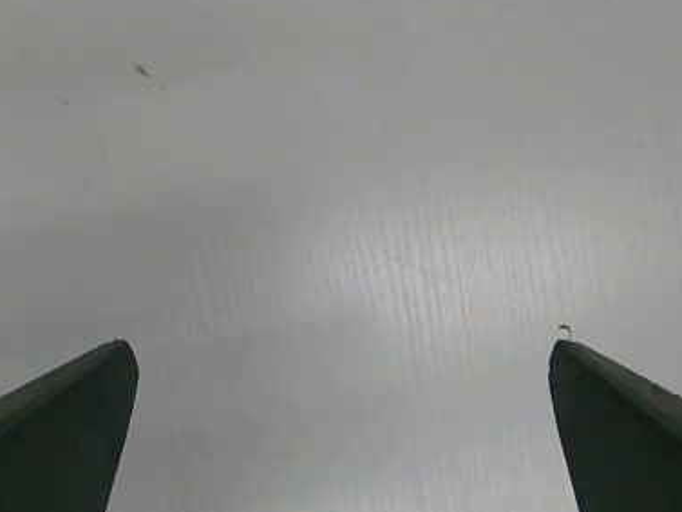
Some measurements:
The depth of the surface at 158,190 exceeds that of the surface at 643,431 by 18.9 cm.
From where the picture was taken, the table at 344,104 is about 30.1 cm away.
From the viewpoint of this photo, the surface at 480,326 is 30.2 cm away.
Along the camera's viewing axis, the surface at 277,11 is 30.0 cm out.
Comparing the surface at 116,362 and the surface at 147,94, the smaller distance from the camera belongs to the surface at 116,362.
